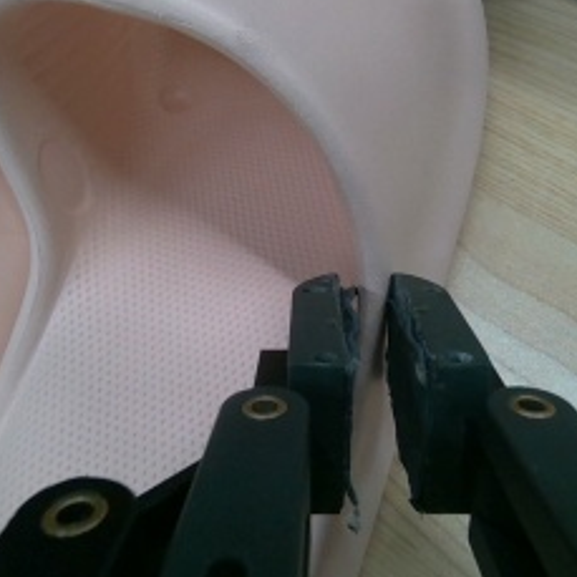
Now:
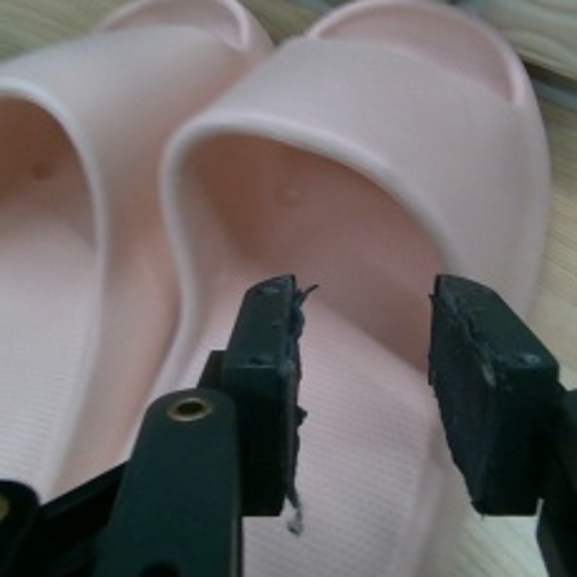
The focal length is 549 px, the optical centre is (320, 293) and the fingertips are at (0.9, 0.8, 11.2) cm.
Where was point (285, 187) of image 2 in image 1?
[171, 85]
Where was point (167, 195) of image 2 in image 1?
out of view
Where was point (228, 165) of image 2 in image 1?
[83, 51]
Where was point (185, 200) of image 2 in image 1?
[2, 98]
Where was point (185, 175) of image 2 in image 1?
out of view
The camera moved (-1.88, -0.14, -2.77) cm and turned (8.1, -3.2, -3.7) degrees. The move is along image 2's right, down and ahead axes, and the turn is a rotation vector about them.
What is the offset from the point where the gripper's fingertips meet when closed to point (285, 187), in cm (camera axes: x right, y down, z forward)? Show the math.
Same point in image 1: (171, 85)
Lens distortion: small
Corrected for the turn = (171, 85) rotated by (-8.1, 3.2, 3.7) degrees = (220, 164)
Disparity in x = 220 - 285 = -65 px
Pixels from centre = 220 - 320 = -100 px
Depth = (focal length · move right - pixels from centre · move ahead) / disparity = (549 · (-1.88) - (-100) · (-2.77)) / (-65) = (-1032.12 - 277) / (-65) = -1309.12 / (-65) = 20.1 cm
Right of the camera = (x - centre x) · depth / focal length = (285 - 320) · 20.1 / 549 = -1.3 cm
Down from the camera = (y - centre y) · depth / focal length = (187 - 293) · 20.1 / 549 = -3.9 cm
Offset = (right, down, depth) - fingertips = (-1.3, -3.9, 20.1) - (0.9, 0.8, 11.2) = (-2.2, -4.7, 8.9) cm
Between the fingers? no
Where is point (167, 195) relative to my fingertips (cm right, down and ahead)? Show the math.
Same point in image 1: out of view, so can't triangulate
Depth by eye ≈ 16.5 cm
Right of the camera = (x - centre x) · depth / focal length = (167 - 320) · 16.5 / 549 = -4.6 cm
Down from the camera = (y - centre y) · depth / focal length = (195 - 293) · 16.5 / 549 = -2.9 cm
Offset = (right, down, depth) - fingertips = (-4.6, -2.9, 16.5) - (0.9, 0.8, 11.2) = (-5.5, -3.7, 5.3) cm
Between the fingers? no
